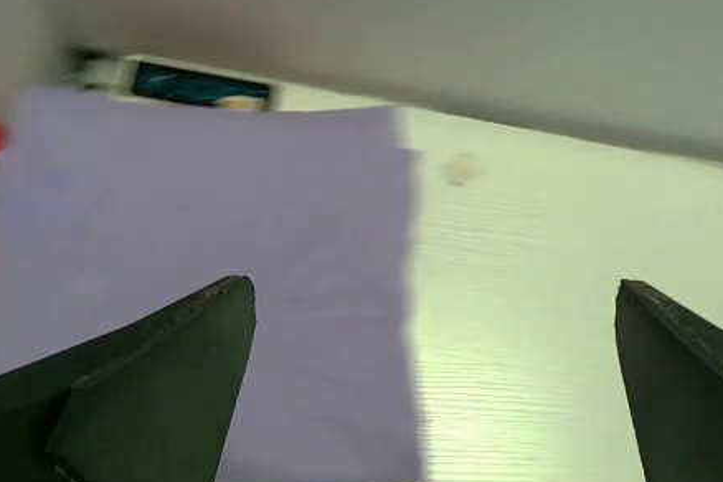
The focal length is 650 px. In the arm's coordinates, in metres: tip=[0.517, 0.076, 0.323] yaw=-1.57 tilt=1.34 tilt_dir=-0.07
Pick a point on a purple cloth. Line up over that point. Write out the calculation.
Purple cloth: pixel (116, 207)
Where the gripper would land: (330, 427)
Error right in the image ≈ -0.130 m
Error up in the image ≈ 0.116 m
Image right, in the arm's axes = (cos(yaw), sin(yaw)) = (cos(-1.57), sin(-1.57)) = (0.001, -1.000)
Image up, in the arm's axes = (-sin(yaw), cos(yaw)) = (1.000, 0.001)
Move = error right * image right + error up * image up = -0.130 * (0.001, -1.000) + 0.116 * (1.000, 0.001) = (0.116, 0.130) m
New position = tip + move = (0.517, 0.076) + (0.116, 0.130) = (0.633, 0.206) m
Distance to move = sqrt(0.116^2 + 0.130^2) = 0.174 m
Lined up to begin with (within 0.02 m)? 0.174 >= 0.02, so no
